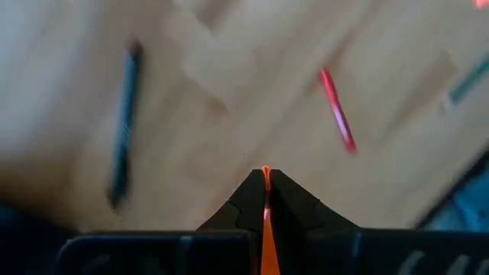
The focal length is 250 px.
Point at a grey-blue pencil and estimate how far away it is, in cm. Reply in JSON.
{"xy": [119, 186], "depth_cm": 21.6}
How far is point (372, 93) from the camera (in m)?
0.240
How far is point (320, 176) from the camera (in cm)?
25.5
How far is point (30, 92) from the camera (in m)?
0.182
